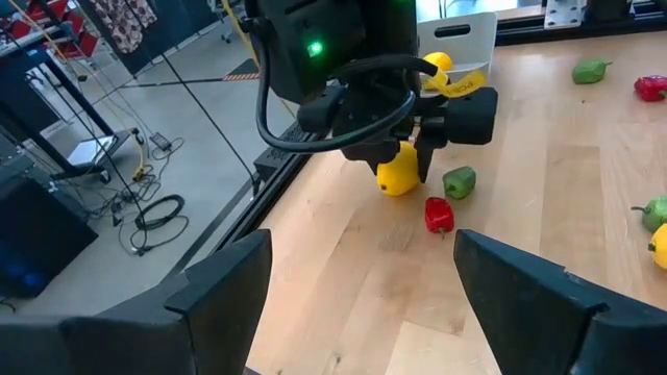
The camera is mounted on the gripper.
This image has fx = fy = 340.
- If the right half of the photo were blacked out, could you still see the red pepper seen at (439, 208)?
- No
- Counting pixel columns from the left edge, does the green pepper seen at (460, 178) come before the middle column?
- No
